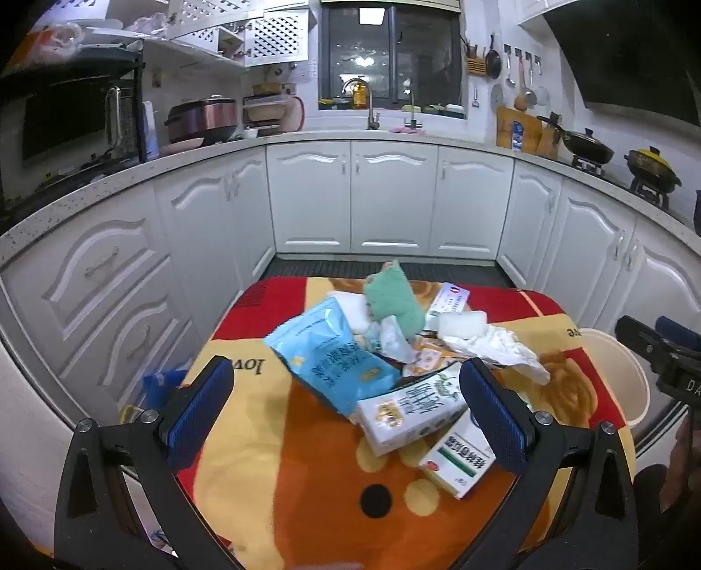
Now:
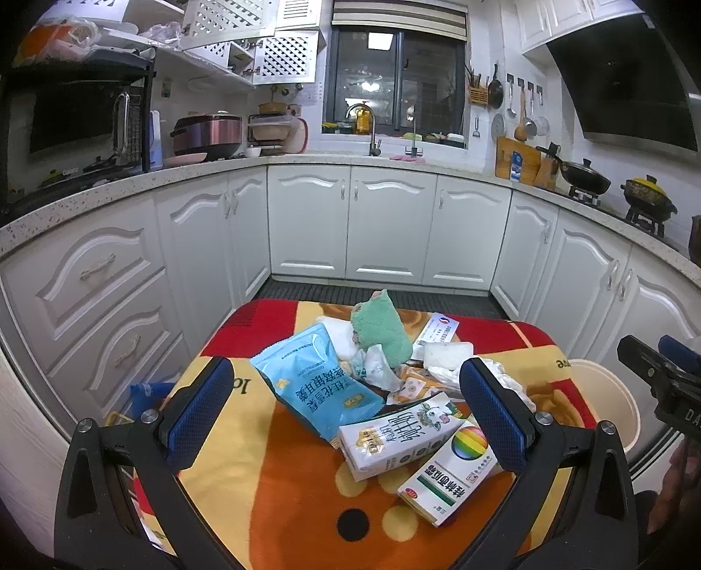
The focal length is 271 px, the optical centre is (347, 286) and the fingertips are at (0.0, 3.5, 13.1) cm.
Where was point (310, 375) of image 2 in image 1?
[325, 351]
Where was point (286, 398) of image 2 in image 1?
[303, 376]
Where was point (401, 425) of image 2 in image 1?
[420, 396]
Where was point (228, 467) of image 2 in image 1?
[245, 450]
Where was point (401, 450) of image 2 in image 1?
[420, 422]
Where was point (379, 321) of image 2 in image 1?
[392, 292]
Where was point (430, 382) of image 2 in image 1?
[445, 352]
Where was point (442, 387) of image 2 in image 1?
[457, 356]
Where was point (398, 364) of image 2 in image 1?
[413, 335]
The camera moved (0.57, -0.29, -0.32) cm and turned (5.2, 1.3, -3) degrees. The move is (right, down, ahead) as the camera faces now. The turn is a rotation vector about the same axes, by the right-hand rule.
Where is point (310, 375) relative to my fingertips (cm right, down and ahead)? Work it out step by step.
In image 1: (325, 351)
Lens distortion: small
Without the rotation = (325, 351) rotated by (-5.2, -1.3, 3) degrees = (314, 376)
Disparity in x = 314 − 310 = 4 px, too small to triangulate
Estimated depth ≈ 24.6 cm
Right of the camera ≈ -3.5 cm
Down from the camera ≈ 8.4 cm
From the fingertips = (right, down, depth) − fingertips = (-3.5, 8.4, 24.6) − (0.0, 3.5, 13.1) = (-3.5, 4.9, 11.5) cm
Between the fingers? no
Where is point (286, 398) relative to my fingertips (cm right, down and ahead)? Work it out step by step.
In image 1: (303, 376)
Lens distortion: small
Without the rotation = (303, 376) rotated by (-5.2, -1.3, 3) degrees = (289, 402)
Disparity in y = 402 − 398 = 4 px, too small to triangulate
Estimated depth ≈ 22.6 cm
Right of the camera ≈ -5.5 cm
Down from the camera ≈ 10.1 cm
From the fingertips = (right, down, depth) − fingertips = (-5.5, 10.1, 22.6) − (0.0, 3.5, 13.1) = (-5.5, 6.6, 9.5) cm
Between the fingers? no
